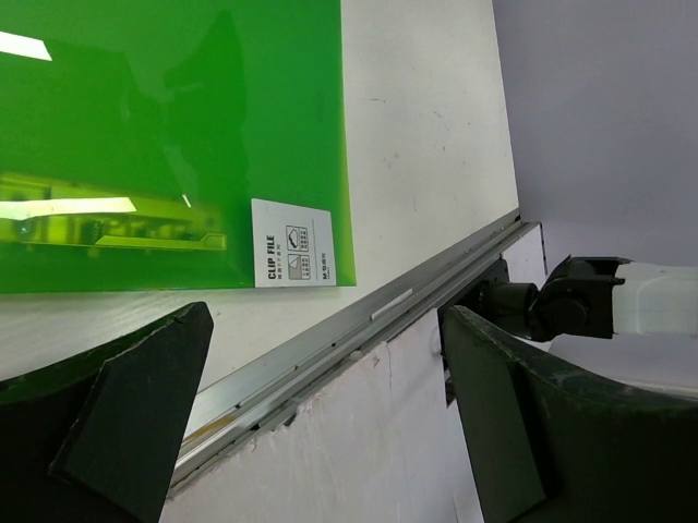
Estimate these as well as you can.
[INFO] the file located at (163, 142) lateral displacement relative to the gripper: 8.6cm left
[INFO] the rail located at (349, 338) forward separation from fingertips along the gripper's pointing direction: 9.3cm
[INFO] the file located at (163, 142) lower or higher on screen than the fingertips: higher
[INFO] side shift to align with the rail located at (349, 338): 1.2cm right
